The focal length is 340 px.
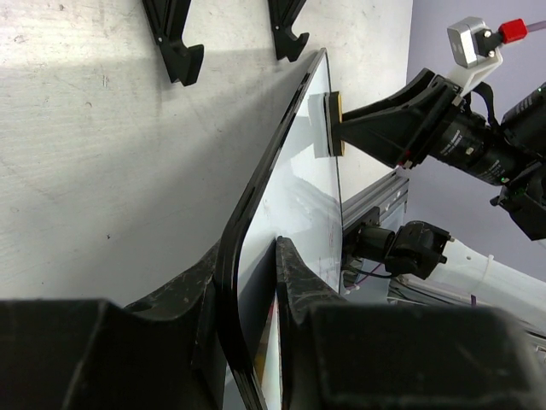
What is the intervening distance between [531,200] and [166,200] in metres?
0.371

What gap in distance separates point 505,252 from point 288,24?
722 mm

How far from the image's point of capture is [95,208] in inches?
9.29

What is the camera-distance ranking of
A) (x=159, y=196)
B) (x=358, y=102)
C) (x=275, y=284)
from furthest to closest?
(x=358, y=102)
(x=159, y=196)
(x=275, y=284)

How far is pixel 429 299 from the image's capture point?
2.603 ft

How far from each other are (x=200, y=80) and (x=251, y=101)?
2.65 inches

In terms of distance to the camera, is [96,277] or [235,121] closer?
[96,277]

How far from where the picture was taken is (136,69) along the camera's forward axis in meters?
0.239

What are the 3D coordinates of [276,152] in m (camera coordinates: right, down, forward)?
(0.005, -0.027, 0.162)

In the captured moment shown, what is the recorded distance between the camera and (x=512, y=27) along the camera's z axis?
0.987ft

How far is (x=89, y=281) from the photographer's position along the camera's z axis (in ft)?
0.796

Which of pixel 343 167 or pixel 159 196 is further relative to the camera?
pixel 343 167

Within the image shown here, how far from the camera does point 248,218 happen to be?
0.379 feet

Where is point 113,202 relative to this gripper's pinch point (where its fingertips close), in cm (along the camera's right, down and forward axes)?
(-10.7, -2.1, 9.6)

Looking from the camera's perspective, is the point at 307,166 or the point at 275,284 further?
the point at 307,166

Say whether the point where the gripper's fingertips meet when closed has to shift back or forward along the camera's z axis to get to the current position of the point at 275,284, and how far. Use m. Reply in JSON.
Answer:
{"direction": "back", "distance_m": 0.058}

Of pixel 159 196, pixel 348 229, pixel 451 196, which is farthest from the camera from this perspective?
pixel 451 196

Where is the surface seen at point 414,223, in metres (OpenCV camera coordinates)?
(0.247, 0.025, 0.559)

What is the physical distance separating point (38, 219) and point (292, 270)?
7.25 inches

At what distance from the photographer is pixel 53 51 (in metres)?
0.197

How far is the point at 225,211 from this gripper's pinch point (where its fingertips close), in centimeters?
19.6

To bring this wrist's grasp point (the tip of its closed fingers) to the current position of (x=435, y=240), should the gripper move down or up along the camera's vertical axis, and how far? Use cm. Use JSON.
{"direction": "down", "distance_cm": 3.5}

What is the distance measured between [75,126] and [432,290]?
803 millimetres

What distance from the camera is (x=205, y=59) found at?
11.20 inches

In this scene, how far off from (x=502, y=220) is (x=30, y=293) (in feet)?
2.779

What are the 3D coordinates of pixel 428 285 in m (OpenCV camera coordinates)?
(0.386, 0.184, 0.792)

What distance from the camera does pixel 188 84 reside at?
9.83 inches
